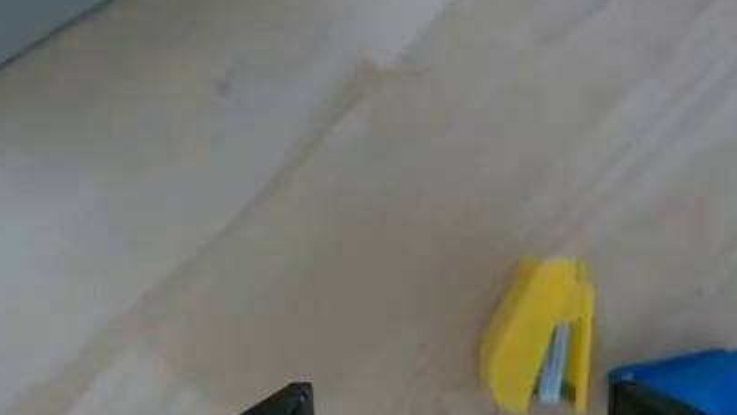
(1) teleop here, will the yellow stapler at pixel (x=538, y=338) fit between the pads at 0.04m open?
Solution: Yes
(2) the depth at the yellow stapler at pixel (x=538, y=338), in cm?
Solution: 14.0cm
